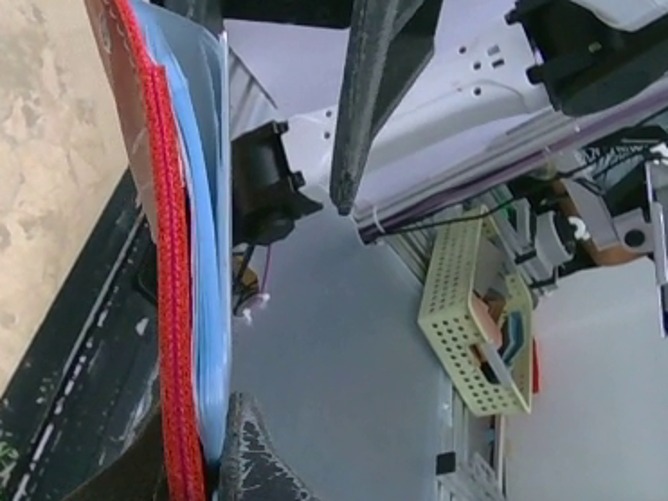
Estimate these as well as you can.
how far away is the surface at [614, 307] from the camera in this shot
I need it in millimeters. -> 3565 mm or so.
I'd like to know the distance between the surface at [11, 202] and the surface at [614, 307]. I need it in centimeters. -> Estimated: 346.3 cm.
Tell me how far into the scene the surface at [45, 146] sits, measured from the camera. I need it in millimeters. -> Around 563 mm.
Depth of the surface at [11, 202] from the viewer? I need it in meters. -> 0.512 m or so.
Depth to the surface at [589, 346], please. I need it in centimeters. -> Maybe 349.3 cm.
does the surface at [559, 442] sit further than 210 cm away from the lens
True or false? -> True.
